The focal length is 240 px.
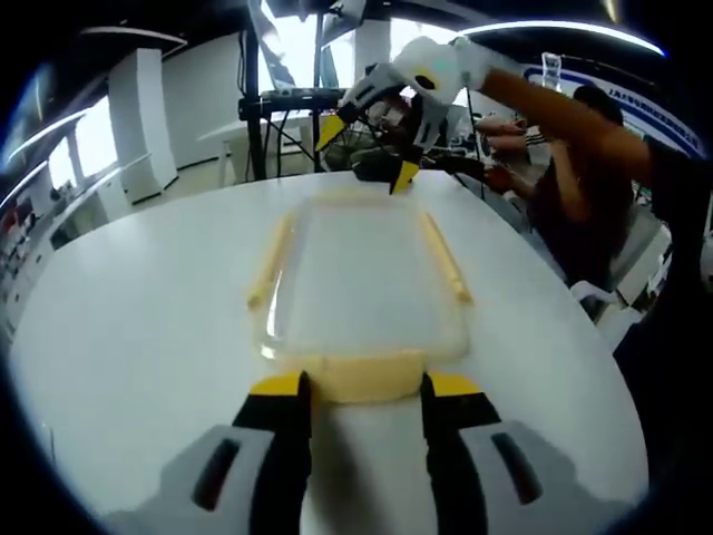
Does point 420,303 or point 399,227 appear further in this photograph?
point 399,227

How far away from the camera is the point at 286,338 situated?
0.138 m

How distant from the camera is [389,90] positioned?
0.199m

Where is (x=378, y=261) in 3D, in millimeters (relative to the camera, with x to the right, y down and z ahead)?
(14, -4, 194)

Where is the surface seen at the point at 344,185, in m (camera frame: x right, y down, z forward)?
(-0.023, -0.114, 0.320)

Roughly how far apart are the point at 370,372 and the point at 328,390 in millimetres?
25

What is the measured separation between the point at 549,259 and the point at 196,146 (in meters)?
5.058

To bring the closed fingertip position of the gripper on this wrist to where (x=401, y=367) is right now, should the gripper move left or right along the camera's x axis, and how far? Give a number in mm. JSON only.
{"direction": "right", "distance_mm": 25}

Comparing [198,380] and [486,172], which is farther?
[486,172]

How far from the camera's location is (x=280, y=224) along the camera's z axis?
0.778 feet

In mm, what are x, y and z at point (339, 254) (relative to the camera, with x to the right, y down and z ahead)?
(-19, -10, 200)

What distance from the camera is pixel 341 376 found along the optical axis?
11.5 cm

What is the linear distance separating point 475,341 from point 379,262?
98 millimetres

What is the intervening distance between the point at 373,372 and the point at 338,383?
2.0cm

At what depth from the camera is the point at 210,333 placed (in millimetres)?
136

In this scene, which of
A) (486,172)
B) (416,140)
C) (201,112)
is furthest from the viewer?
(201,112)

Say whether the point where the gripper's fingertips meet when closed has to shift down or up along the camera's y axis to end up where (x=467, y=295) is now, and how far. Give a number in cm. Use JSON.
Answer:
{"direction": "up", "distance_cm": 2.7}

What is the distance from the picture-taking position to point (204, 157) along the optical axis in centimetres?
337.8

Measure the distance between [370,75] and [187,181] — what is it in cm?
388.7

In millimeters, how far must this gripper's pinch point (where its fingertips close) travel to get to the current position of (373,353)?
12

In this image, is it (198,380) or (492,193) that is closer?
(198,380)

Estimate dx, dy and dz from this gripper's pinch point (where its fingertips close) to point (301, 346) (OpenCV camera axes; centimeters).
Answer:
(-3.4, -0.2, 1.0)

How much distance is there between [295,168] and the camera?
8.093 feet

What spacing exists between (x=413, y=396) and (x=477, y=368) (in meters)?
0.045

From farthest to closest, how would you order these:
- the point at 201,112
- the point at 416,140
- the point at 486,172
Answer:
the point at 201,112 > the point at 486,172 > the point at 416,140

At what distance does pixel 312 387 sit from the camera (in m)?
0.110

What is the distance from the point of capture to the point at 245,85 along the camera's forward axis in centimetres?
34.1
